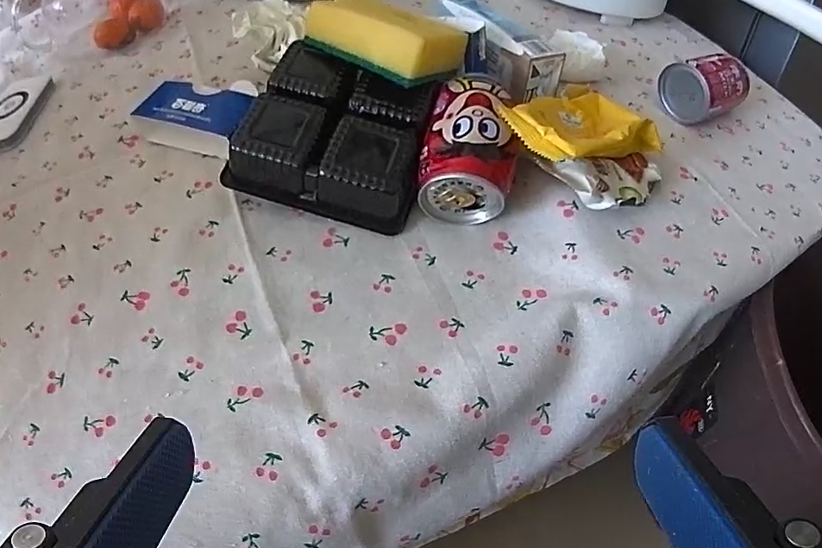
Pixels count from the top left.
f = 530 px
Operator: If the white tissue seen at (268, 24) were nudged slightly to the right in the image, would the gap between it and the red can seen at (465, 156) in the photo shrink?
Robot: yes
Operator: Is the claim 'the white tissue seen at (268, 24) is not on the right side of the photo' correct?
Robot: yes
